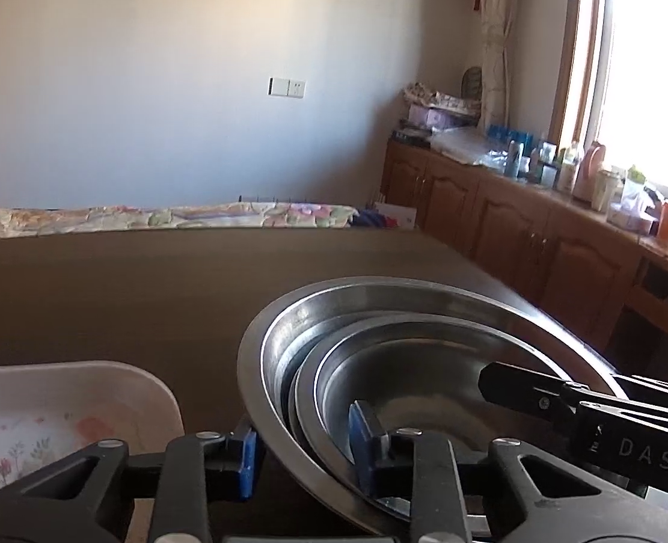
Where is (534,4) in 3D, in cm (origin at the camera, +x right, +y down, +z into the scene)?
(98.6, -132.8, 174.9)

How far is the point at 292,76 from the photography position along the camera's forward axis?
6.702ft

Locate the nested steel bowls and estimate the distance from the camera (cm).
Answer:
(417, 368), 21.1 cm

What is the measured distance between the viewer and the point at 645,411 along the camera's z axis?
144 mm

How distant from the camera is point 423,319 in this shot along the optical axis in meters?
0.21

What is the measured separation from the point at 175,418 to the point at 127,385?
3.2 cm

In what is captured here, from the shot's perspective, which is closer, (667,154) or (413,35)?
(667,154)

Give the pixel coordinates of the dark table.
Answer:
[68,302]

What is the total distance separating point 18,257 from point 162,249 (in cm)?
14.2

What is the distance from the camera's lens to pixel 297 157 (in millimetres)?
2221

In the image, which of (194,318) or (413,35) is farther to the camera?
(413,35)

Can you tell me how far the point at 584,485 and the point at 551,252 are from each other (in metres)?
1.49

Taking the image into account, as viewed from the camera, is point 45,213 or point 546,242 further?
point 546,242

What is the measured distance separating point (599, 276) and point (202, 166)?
1.75 m

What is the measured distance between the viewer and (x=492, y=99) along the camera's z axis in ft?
6.52

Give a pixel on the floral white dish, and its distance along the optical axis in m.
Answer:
[26, 404], 0.169 m

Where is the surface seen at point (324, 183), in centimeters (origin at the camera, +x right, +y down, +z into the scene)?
(-4.8, -46.5, 232.5)

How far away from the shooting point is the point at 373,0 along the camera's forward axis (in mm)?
2008

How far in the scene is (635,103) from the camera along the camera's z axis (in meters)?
1.50

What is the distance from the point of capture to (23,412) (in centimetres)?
16.7
